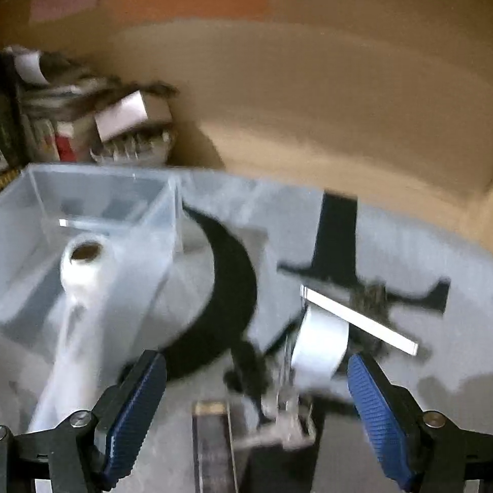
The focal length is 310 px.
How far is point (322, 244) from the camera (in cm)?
30.1
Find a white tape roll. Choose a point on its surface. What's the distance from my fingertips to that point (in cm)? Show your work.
Where the fingertips would meet: pixel (258, 365), depth ≈ 12.9 cm
White tape roll: pixel (321, 344), depth ≈ 19.3 cm
Forward = object depth - fingertip depth = 19.3 - 12.9 = 6.4 cm
Right of the fingertips ≈ 4.0 cm
Down from the fingertips ≈ 0.5 cm
Straight-line distance = sqrt(forward^2 + right^2 + down^2) = sqrt(6.4^2 + 4.0^2 + 0.5^2) = 7.6 cm
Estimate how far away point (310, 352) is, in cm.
19.6
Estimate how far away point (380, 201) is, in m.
0.387
